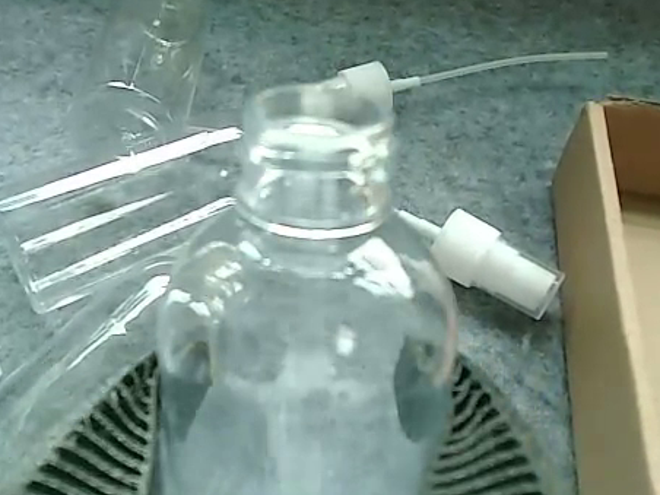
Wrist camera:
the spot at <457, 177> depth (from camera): 11 inches
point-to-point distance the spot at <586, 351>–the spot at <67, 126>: 8 inches
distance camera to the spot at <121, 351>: 8 inches
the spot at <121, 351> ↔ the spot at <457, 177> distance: 6 inches
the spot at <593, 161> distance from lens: 9 inches
